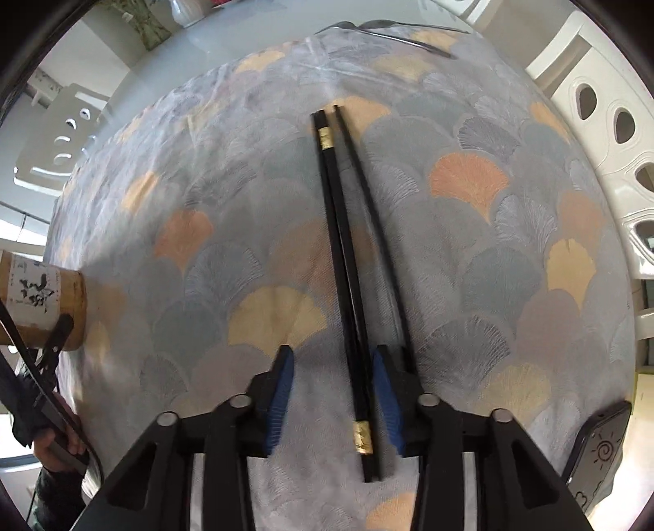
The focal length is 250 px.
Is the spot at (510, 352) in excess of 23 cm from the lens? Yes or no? No.
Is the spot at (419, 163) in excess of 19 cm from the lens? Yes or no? No.
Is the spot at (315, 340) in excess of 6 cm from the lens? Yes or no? Yes.
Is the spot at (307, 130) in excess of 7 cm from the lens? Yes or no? Yes.
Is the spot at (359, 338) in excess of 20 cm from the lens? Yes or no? No.
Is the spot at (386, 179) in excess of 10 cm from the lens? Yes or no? Yes.
